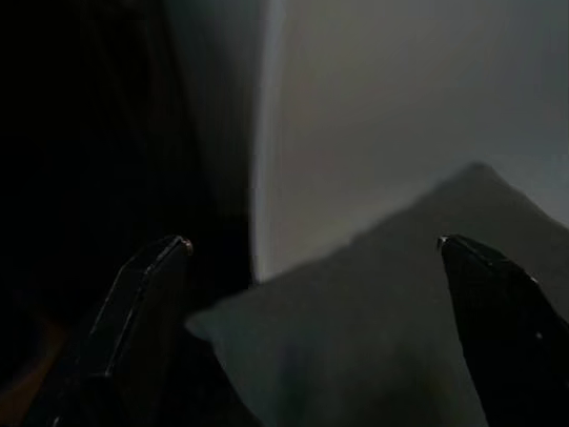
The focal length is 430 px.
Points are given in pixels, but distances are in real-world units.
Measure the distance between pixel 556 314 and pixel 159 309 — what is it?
7.4 centimetres

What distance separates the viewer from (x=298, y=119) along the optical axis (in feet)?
1.32

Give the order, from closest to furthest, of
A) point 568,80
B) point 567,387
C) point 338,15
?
point 567,387, point 338,15, point 568,80

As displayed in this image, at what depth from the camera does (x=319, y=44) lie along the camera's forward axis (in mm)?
380

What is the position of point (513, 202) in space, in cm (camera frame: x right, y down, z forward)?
(24.8, -1.2, 46.2)

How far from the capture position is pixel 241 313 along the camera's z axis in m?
0.37

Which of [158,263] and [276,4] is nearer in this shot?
[158,263]

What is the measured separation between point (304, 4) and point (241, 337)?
0.933 feet

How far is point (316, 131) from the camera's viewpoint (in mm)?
417

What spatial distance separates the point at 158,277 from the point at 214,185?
30.62 inches

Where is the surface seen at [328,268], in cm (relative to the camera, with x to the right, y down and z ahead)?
(4.2, 5.2, 40.7)

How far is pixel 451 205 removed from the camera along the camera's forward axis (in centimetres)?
45.8

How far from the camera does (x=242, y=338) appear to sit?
35.2 cm

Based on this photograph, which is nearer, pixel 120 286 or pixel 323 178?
pixel 120 286

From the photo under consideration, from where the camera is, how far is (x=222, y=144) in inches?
33.47

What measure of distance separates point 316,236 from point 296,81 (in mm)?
157

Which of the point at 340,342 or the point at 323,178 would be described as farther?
the point at 323,178

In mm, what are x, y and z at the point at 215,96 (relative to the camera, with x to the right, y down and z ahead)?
(-136, -229, 833)

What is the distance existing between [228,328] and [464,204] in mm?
279

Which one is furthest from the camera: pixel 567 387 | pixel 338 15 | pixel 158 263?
pixel 338 15

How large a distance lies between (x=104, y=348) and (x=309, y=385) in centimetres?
27.5

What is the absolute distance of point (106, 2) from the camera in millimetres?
317

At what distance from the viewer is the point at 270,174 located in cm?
41.2
